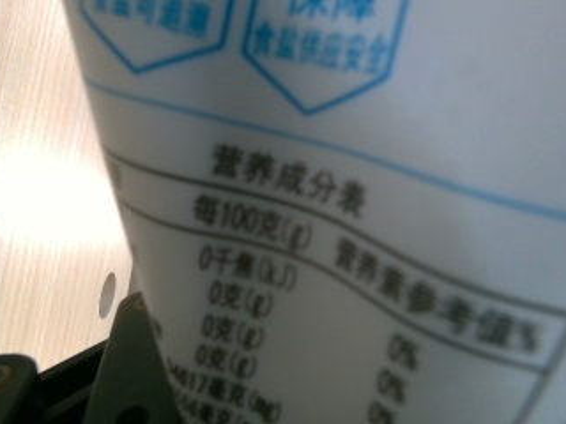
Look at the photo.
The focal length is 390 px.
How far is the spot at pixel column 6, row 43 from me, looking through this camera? about 16.7 cm
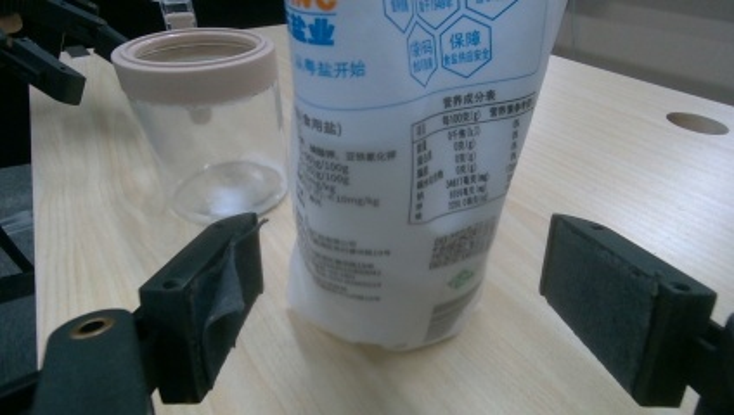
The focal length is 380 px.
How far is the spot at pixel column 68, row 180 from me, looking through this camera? about 25.5 cm
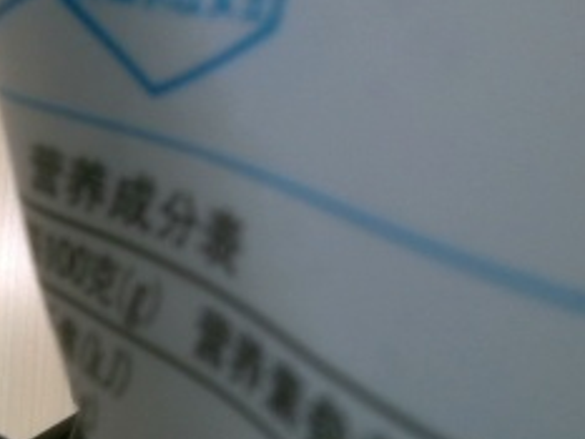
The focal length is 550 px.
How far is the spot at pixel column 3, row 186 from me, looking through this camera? about 24.0 cm
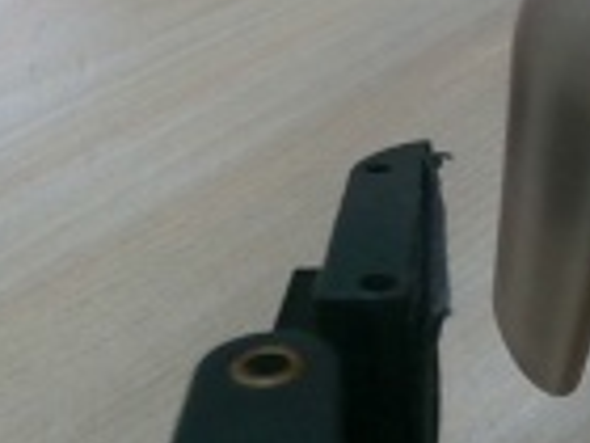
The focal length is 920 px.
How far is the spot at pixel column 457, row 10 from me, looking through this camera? about 19.5 cm
